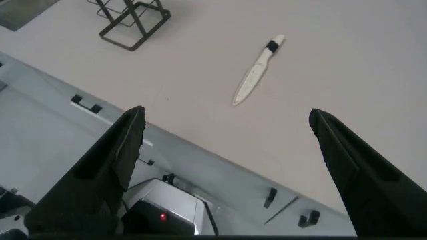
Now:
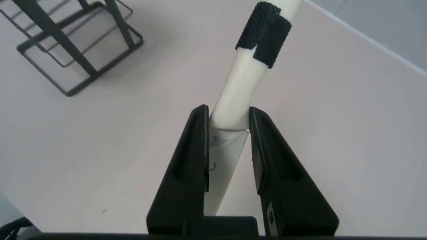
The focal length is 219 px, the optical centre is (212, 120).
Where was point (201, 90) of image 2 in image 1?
[215, 30]
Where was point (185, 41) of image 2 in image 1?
[198, 8]
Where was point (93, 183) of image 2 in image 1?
[157, 88]
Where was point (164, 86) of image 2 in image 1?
[190, 33]
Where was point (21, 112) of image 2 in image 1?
[107, 64]
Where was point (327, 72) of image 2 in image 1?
out of view
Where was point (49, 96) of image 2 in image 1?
[120, 53]
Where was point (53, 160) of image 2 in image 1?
[130, 81]
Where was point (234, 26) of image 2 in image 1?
out of view
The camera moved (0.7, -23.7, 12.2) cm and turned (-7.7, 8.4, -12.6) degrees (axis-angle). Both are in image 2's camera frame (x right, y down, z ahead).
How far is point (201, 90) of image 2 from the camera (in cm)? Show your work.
Match in image 1: (215, 30)
Lens distortion: small
With the camera's turn undone = (215, 30) rotated by (7.7, -8.4, 12.6) degrees = (206, -7)
Parallax in y = -7 - 90 = -97 px
Pixels from centre = -7 - 120 = -127 px
Depth = (focal length * move down - pixels from centre * move ahead) / parallax = (219 * (-23.7) - (-127) * 12.2) / (-97) = (-5190.3 - (-1549.4)) / (-97) = -3640.9 / (-97) = 37.5 cm
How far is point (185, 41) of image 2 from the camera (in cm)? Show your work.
Match in image 1: (198, 8)
Lens distortion: small
With the camera's turn undone = (198, 8) rotated by (7.7, -8.4, 12.6) degrees = (194, -38)
Parallax in y = -38 - 41 = -79 px
Pixels from centre = -38 - 120 = -158 px
Depth = (focal length * move down - pixels from centre * move ahead) / parallax = (219 * (-23.7) - (-158) * 12.2) / (-79) = (-5190.3 - (-1927.6)) / (-79) = -3262.7 / (-79) = 41.3 cm
